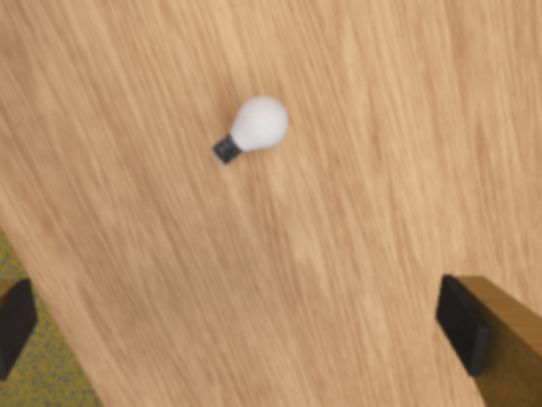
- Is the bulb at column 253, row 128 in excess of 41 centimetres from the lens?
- Nope.
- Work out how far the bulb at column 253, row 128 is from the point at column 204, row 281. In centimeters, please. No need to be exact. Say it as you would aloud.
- Twelve centimetres.
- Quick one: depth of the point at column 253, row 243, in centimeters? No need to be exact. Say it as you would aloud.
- Thirty-four centimetres.
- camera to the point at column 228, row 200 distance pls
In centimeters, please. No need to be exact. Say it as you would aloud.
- Thirty-three centimetres.
